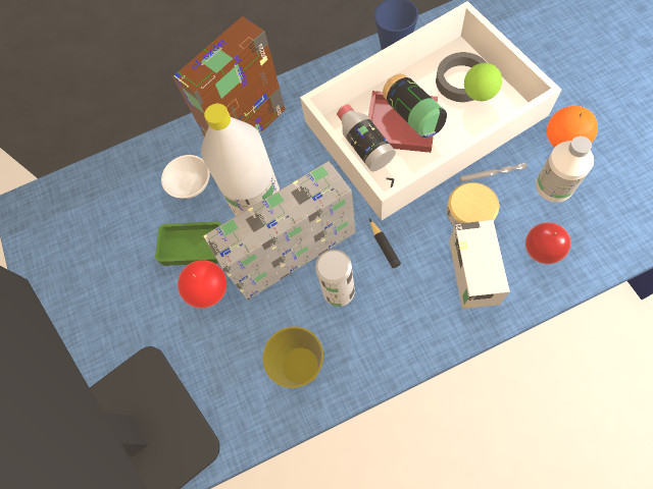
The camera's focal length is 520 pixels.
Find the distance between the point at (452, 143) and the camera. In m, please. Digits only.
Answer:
0.974
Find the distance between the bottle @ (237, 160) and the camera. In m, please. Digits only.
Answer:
0.711
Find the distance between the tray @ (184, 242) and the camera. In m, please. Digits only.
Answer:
0.944
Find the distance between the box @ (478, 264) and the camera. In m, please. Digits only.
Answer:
0.809
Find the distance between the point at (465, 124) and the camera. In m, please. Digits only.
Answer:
0.987
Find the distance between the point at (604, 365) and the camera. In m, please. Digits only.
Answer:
1.560
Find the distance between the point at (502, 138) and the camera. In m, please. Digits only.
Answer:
0.940
